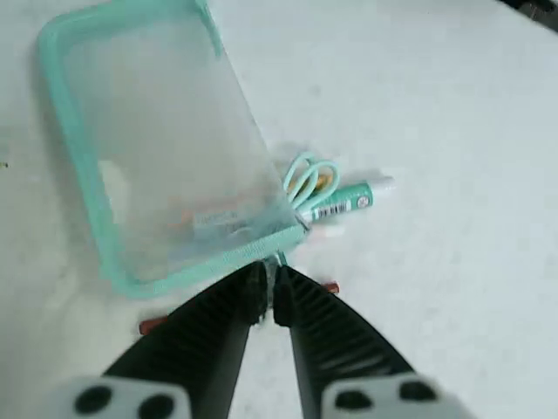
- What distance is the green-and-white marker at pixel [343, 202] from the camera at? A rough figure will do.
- About 30 cm from the camera.
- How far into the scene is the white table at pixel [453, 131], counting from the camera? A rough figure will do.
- Roughly 34 cm from the viewpoint.
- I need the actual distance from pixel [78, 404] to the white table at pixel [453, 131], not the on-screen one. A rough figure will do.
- They're about 34 cm apart.
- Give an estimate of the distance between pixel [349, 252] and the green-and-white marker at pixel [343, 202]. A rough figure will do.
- I'd say 4 cm.
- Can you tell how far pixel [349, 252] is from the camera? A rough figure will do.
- The depth is 31 cm.
